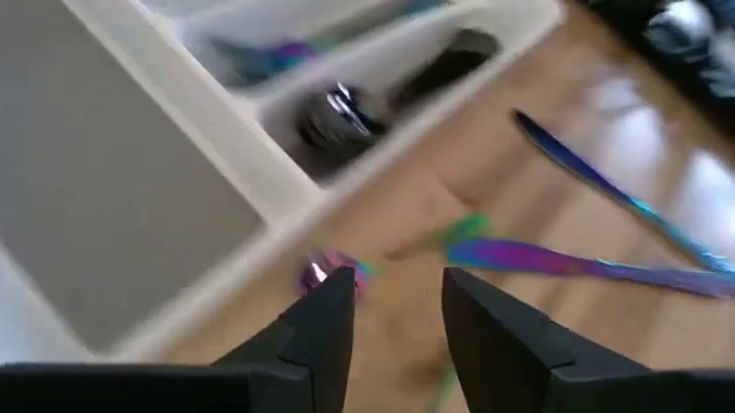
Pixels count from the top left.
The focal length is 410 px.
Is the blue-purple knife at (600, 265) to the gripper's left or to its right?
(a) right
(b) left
a
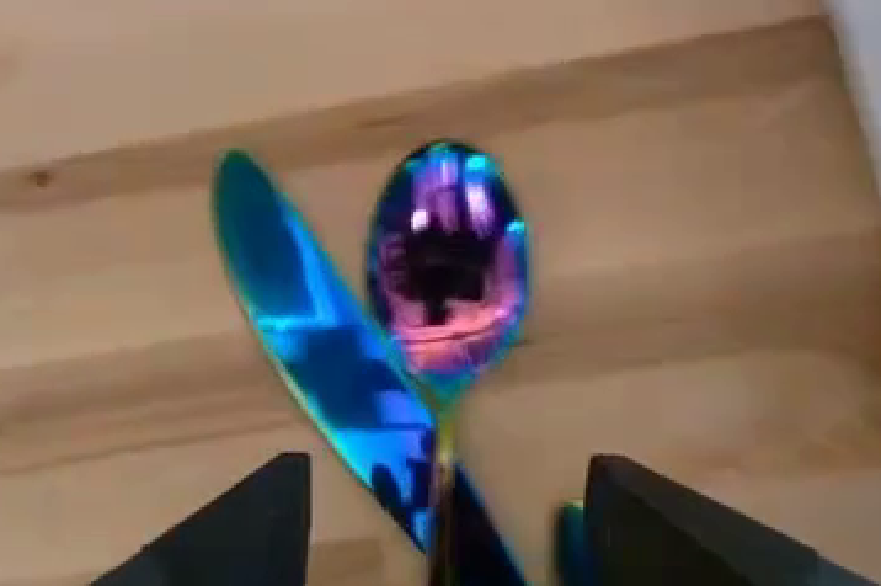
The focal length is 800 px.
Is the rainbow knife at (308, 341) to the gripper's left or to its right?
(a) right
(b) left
b
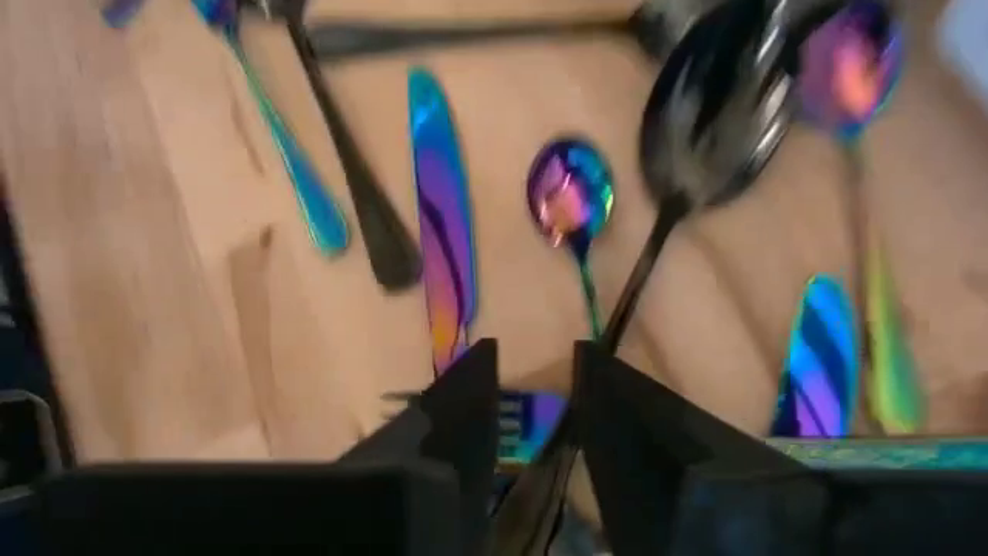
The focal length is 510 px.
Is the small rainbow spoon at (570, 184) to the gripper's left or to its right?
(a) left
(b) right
b
